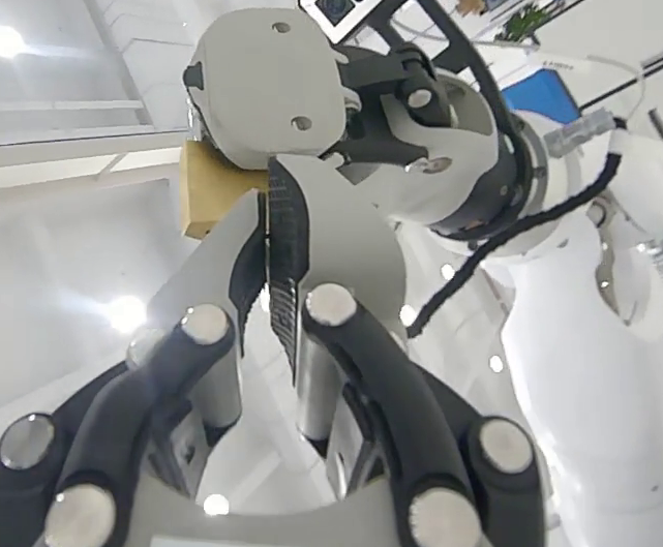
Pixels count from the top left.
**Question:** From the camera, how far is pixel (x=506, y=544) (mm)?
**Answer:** About 75 mm.

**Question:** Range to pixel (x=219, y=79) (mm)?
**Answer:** About 146 mm.

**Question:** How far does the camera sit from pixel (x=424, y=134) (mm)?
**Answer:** About 203 mm.

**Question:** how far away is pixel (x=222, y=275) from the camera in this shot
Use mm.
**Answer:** About 108 mm.

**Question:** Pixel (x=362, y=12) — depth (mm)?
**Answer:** About 229 mm.

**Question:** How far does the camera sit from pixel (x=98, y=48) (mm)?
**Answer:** About 3533 mm.

